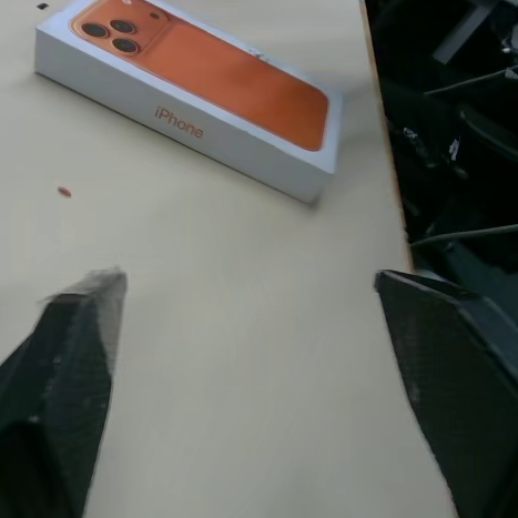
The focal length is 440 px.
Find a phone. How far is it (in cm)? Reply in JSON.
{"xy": [293, 102], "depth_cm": 28.3}
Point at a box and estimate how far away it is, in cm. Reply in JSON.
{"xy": [120, 47], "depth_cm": 24.7}
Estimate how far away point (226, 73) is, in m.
0.273
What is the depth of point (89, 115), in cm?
24.4
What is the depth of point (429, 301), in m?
0.081
